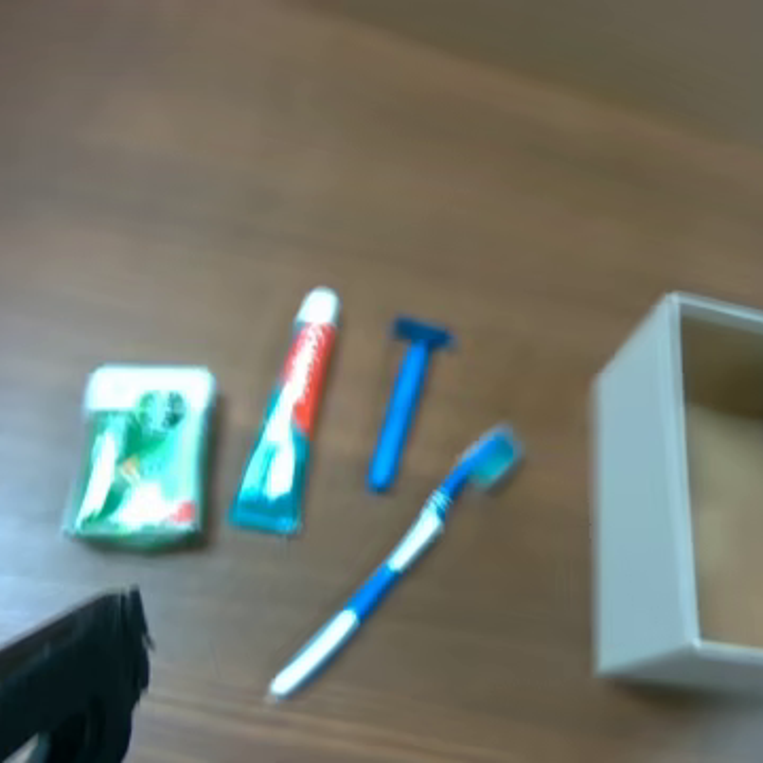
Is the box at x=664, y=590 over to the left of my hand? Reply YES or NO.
NO
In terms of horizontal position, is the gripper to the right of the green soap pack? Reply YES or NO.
YES
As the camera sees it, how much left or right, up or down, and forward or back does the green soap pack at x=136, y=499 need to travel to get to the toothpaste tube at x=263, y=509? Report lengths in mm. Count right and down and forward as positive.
[51, 11, 31]
